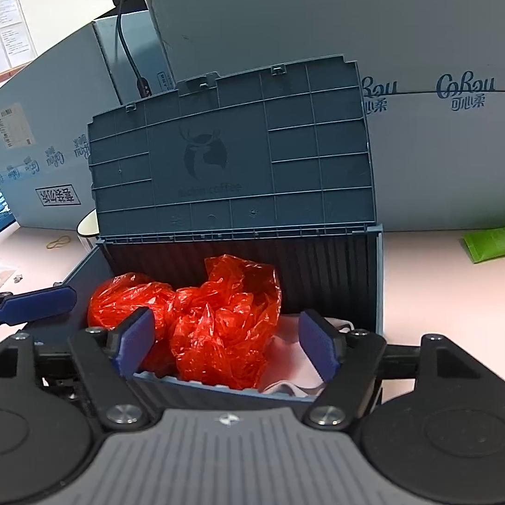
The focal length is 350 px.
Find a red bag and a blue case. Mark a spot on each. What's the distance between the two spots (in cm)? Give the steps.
Red bag: pixel (226, 319), depth ~ 20.2 cm
Blue case: pixel (251, 164), depth ~ 21.0 cm
Offset across the image ~ 9.5 cm
Depth offset = 21.0 - 20.2 = 0.8 cm
Total distance = sqrt(offset across the image**2 + depth offset**2) = sqrt(9.5**2 + 0.8**2) = 9.5 cm
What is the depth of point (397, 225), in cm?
31.0
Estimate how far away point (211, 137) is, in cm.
21.8
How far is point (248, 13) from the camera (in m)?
0.247
